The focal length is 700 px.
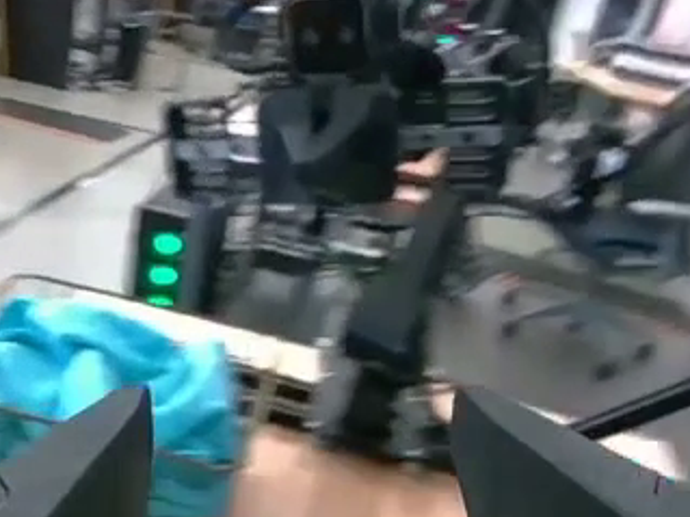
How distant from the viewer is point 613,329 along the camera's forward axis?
3559 millimetres

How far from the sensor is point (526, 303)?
359.3cm

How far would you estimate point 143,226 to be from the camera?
232.3cm

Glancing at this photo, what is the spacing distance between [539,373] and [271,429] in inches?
93.73

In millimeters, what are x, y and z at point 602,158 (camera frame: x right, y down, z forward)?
(665, -258, 1964)

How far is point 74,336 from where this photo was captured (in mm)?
550

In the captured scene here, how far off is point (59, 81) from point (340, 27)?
226.05 inches

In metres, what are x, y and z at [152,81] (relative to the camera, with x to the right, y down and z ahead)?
(-1.663, -1.525, 5.942)

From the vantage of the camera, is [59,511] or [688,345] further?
[688,345]

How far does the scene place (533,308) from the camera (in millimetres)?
3551

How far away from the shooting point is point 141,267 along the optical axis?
236.3 centimetres

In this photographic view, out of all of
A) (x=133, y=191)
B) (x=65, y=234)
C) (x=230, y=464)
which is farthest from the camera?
(x=133, y=191)

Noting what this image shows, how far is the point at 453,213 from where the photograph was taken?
721 mm

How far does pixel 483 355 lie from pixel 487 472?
2.975 metres

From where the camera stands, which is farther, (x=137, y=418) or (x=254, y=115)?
(x=254, y=115)

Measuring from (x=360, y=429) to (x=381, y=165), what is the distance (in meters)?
0.449

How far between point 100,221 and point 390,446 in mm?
3013

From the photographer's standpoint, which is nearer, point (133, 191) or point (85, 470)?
point (85, 470)

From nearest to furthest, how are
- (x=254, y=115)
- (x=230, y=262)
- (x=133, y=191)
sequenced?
(x=254, y=115) → (x=230, y=262) → (x=133, y=191)

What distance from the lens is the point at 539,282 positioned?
3903mm

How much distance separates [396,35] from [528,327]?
10.103 ft

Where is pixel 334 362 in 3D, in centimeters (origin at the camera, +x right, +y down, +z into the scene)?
(-1.5, 12.5, 84.4)

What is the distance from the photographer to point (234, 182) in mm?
398
